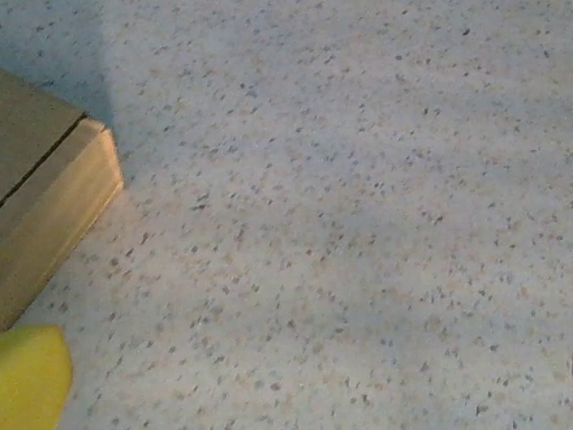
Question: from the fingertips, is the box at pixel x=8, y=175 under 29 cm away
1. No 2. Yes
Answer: 2

